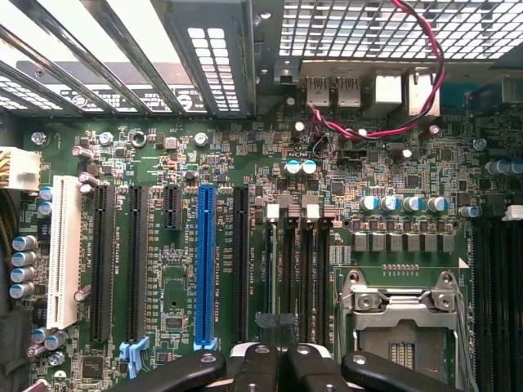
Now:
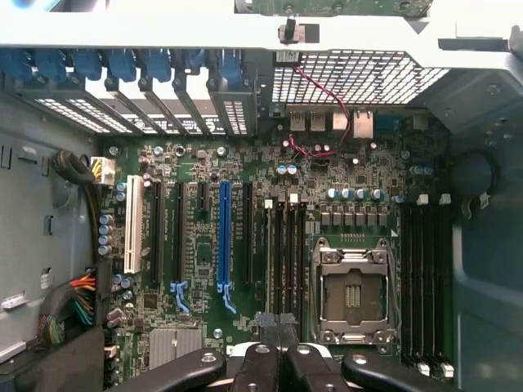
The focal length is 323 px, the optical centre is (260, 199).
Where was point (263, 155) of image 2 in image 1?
[265, 145]
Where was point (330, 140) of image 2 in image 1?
[366, 122]
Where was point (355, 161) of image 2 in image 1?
[406, 153]
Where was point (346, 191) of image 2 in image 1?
[393, 200]
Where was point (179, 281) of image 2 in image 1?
[134, 339]
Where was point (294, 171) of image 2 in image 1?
[312, 168]
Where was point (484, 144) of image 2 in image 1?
out of view
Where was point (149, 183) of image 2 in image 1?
[90, 187]
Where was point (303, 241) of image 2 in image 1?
[326, 276]
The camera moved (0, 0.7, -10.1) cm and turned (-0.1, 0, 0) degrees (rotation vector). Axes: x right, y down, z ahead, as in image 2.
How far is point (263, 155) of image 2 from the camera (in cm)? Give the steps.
Match in image 1: (265, 145)
Lens distortion: small
With the camera's turn undone = (265, 145) rotated by (0.1, 0, 0) degrees = (265, 144)
Parallax in y = 144 - 155 = -11 px
Pixels from centre = 144 - 199 = -55 px
Depth = (focal length · move down - pixels from centre · move ahead) / parallax = (323 · 0.7 - (-55) · (-10.1)) / (-11) = (226.1 - 555.5) / (-11) = -329.4 / (-11) = 29.9 cm
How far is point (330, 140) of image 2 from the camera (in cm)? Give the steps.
Match in image 1: (366, 122)
Lens distortion: small
With the camera's turn undone = (366, 122) rotated by (0.1, 0, 0) degrees = (366, 121)
Parallax in x = 366 - 330 = 36 px
Pixels from centre = 366 - 260 = 106 px
Depth = (focal length · move right - pixels from centre · move ahead) / parallax = (323 · 0 - 106 · (-10.1)) / 36 = (0 - (-1070.6)) / 36 = 1070.6 / 36 = 29.7 cm
